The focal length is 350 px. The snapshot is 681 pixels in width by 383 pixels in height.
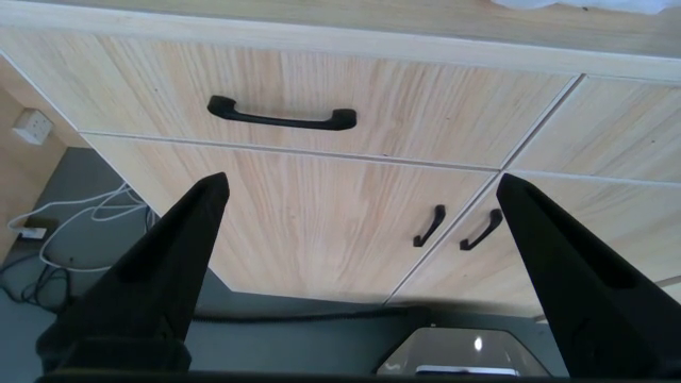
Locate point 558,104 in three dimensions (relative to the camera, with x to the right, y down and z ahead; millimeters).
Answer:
(171, -72, 277)

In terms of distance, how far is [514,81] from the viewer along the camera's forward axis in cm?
26.0

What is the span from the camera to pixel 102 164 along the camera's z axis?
3.635ft

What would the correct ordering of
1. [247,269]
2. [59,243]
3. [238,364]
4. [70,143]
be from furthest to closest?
[70,143] > [59,243] > [238,364] > [247,269]

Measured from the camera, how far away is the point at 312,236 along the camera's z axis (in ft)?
1.82

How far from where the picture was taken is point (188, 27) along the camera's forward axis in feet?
0.78

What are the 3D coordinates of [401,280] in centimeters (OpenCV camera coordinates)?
(12.8, 17.6, 73.8)

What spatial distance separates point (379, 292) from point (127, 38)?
0.72m

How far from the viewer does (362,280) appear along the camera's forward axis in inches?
29.81

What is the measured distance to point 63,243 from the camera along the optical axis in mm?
1000

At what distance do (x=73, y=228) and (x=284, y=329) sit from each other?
679mm

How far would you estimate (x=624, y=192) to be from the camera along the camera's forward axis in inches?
15.05

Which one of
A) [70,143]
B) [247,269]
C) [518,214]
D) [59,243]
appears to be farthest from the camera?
[70,143]

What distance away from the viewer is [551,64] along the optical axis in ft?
0.80

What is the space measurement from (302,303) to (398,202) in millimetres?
627

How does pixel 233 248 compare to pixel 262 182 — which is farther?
pixel 233 248

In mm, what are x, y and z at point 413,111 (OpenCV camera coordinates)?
(61, -71, 295)

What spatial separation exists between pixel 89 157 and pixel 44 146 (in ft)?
0.37

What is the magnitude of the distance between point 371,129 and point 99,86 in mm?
233

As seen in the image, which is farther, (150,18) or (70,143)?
(70,143)

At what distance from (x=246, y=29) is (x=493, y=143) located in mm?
230

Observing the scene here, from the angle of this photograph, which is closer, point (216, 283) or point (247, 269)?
point (247, 269)

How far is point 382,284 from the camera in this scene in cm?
77.4
